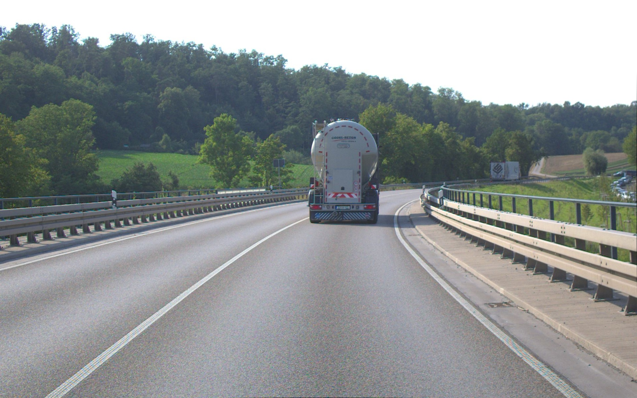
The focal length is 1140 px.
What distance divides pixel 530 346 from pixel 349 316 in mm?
2473

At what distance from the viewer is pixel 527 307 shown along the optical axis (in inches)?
494

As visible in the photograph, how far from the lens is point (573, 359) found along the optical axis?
9.03 metres

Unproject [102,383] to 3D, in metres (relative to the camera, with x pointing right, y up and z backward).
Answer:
(-1.48, -1.29, -7.85)

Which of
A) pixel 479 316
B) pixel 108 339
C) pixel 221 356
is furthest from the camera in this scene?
pixel 479 316

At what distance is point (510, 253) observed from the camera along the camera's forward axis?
19071 millimetres

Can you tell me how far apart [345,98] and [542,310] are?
29514 mm

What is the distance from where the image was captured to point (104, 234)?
26641 millimetres

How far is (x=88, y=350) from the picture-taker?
9.15 meters

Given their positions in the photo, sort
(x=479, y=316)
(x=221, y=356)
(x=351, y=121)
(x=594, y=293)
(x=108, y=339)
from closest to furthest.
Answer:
(x=221, y=356), (x=108, y=339), (x=479, y=316), (x=594, y=293), (x=351, y=121)

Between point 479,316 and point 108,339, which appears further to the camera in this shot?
point 479,316

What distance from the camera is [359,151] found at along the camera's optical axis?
40.9 meters

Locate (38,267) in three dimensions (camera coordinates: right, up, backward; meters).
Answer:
(-4.22, -1.10, -17.29)

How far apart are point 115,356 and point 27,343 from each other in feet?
3.74

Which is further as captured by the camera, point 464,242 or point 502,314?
point 464,242

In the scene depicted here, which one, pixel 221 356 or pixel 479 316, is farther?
pixel 479 316

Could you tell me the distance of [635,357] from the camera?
8.90 m

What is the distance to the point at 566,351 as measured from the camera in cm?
932

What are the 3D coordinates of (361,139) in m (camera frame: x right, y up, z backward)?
(1.62, 2.00, -40.98)

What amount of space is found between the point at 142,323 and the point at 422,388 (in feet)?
13.0

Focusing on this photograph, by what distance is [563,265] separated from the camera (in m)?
15.7

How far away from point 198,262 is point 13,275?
12.0 feet

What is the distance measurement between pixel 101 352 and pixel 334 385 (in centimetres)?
232
